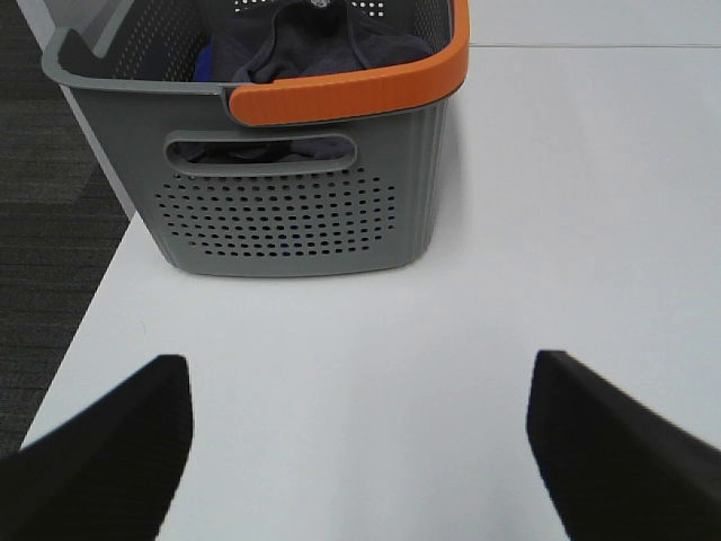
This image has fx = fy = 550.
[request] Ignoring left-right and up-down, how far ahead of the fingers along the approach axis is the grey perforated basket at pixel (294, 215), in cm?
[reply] 27.7
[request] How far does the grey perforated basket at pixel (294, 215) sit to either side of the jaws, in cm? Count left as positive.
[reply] 4.1
